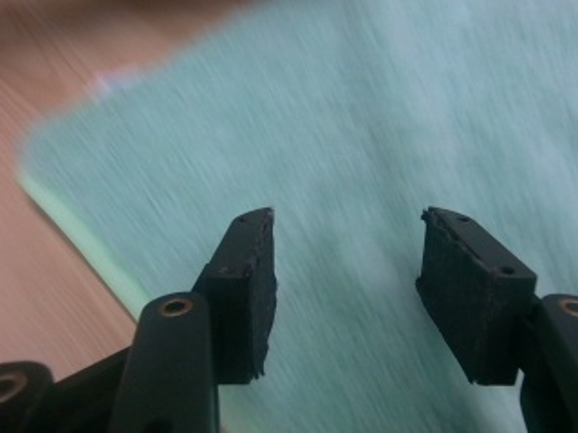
1. Give me the direct distance from the towel @ 439,109 to pixel 481,401. [millimeters] Digits only.
110
2. Give me the direct distance from pixel 270,323 to pixel 564,267. [millimeters] Digits only.
89
3. Give me the direct distance from pixel 242,287 to pixel 383,172. [millimeters] Digits only.
85
4. Give me the direct distance from pixel 456,199 to pixel 141,298. [millimeters] Digits only.
106
